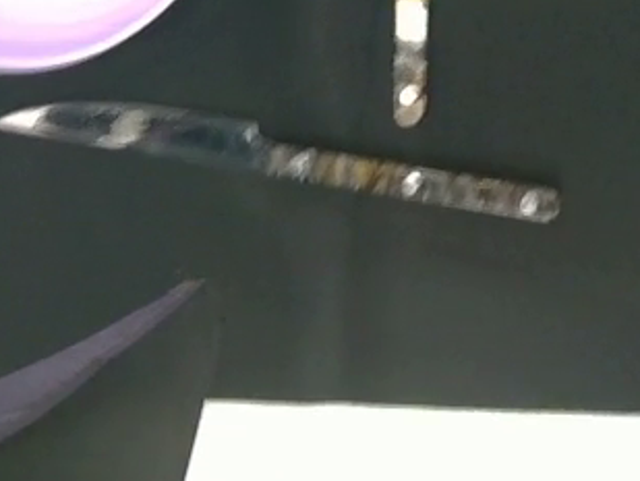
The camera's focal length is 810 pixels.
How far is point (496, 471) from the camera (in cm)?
34.9
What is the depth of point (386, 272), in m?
0.33
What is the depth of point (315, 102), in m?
0.32
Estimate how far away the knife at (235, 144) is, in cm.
33.4
